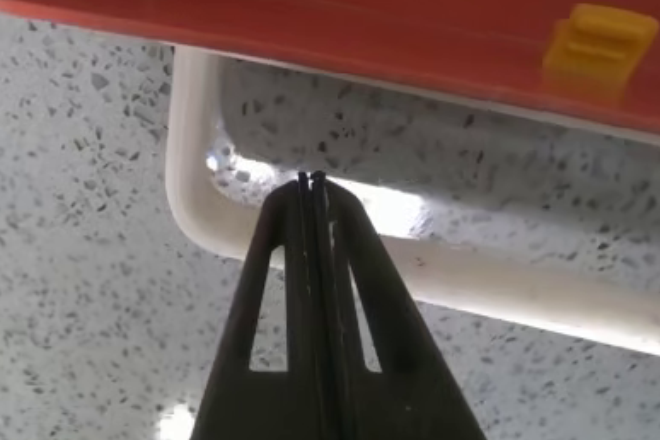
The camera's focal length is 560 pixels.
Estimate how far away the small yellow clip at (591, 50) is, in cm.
11.3
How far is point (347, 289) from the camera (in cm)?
9.1
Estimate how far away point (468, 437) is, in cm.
6.7
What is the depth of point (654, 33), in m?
0.116
